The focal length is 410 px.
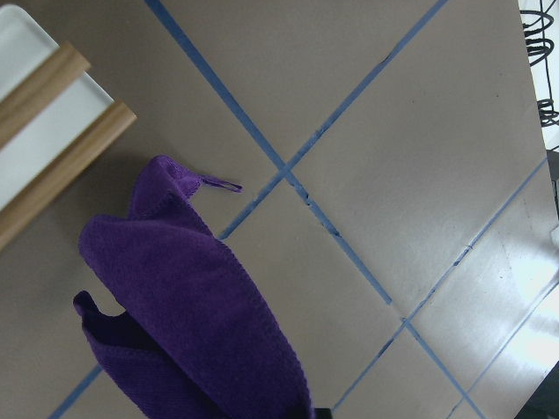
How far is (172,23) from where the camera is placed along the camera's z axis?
340mm

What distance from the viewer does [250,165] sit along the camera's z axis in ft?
1.40

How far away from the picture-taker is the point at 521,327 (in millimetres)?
983

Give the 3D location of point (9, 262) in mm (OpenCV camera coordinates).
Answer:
(-224, 44, 338)

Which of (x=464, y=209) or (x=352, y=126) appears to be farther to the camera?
(x=464, y=209)

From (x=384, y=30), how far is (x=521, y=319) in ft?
2.71

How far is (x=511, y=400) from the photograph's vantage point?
1141 mm

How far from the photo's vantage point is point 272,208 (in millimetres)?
463

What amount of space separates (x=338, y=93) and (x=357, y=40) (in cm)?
5.8

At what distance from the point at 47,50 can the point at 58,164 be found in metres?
0.12

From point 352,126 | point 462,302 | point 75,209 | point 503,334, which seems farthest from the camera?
point 503,334

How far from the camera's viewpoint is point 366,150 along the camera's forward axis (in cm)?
50.7

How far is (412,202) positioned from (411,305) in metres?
0.20

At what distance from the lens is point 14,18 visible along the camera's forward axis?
284mm

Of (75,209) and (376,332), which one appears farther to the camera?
(376,332)

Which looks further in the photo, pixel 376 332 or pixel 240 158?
pixel 376 332

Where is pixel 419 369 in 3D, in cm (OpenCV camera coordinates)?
(26.8, 30.6, 78.1)

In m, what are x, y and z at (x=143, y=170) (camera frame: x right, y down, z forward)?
(-0.120, -0.034, 0.360)

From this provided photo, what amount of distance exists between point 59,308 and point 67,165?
19.1 centimetres

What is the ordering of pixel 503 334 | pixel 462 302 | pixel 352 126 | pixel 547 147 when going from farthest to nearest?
pixel 503 334
pixel 547 147
pixel 462 302
pixel 352 126

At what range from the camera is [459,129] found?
1.924 feet

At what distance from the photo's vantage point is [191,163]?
0.39m

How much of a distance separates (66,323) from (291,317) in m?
0.27
